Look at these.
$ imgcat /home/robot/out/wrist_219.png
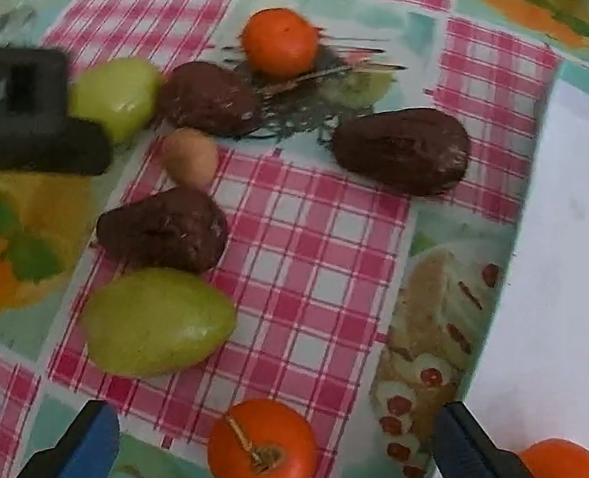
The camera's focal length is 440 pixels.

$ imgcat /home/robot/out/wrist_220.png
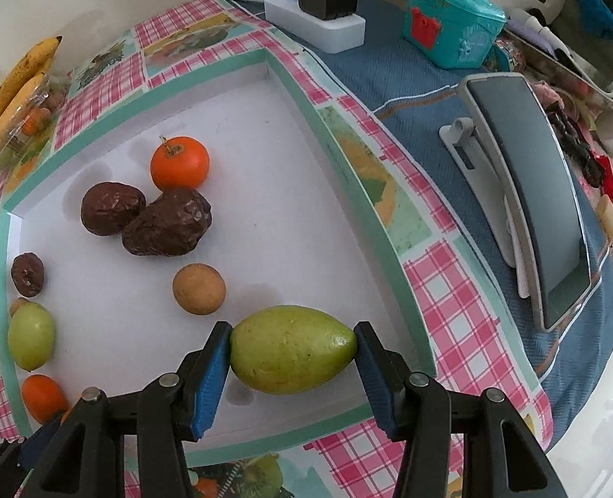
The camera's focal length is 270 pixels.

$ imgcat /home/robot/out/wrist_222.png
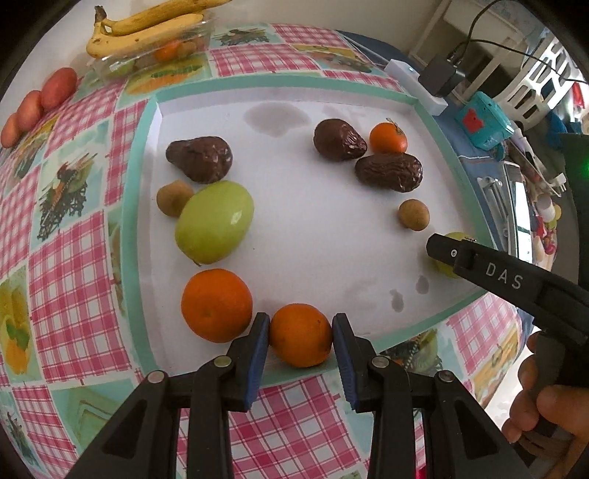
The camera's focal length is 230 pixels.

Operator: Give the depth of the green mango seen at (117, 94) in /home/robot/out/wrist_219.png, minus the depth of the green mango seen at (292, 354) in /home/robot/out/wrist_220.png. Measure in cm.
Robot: 7.8 cm.
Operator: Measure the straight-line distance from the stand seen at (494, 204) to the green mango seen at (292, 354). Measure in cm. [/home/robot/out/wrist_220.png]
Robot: Roughly 15.4 cm.
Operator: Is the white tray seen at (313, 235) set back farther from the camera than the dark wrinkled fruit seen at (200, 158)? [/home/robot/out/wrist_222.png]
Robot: Yes.
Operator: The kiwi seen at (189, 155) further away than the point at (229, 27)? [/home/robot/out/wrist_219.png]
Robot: No.
